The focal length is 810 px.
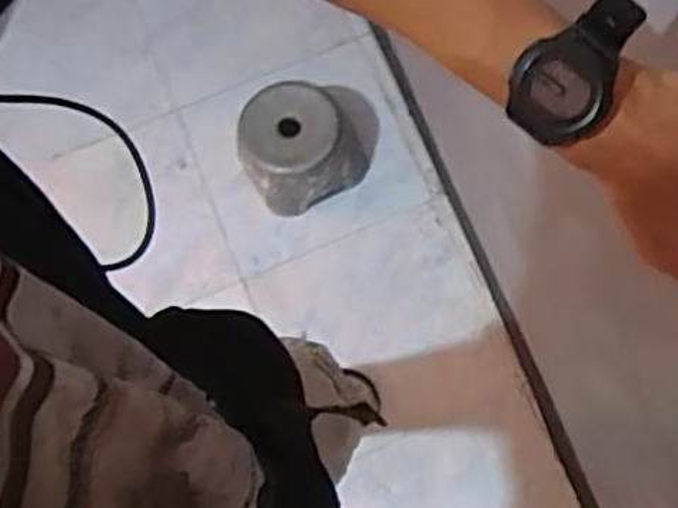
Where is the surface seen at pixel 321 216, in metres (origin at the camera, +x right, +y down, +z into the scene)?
(-0.029, -0.068, 1.527)

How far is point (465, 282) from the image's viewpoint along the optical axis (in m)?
1.446

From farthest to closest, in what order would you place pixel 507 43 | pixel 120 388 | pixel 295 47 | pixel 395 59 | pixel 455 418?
pixel 295 47
pixel 395 59
pixel 455 418
pixel 507 43
pixel 120 388

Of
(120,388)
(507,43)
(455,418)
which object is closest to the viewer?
(120,388)

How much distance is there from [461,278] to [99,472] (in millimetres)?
1161

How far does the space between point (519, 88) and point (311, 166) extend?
1068 mm

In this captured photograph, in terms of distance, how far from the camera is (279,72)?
165.8 cm

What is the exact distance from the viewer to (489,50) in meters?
0.384

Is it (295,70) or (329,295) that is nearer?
(329,295)

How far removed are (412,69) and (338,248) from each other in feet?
1.188

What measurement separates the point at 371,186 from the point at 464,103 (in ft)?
0.751

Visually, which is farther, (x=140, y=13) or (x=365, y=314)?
(x=140, y=13)

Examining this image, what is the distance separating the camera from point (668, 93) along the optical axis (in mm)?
368

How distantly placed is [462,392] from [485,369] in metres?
0.057

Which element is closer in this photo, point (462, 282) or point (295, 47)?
point (462, 282)

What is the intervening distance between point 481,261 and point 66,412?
3.899ft

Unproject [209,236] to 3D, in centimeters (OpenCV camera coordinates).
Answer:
(-23.0, -3.0, 153.5)

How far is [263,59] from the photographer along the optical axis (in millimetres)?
1734

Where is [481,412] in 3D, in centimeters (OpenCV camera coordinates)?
(24.8, 27.7, 139.4)

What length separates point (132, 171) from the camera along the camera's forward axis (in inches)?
61.81

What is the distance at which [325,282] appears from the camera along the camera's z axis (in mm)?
1495

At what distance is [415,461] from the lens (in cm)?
138.3

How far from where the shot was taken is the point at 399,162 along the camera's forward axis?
59.90 inches
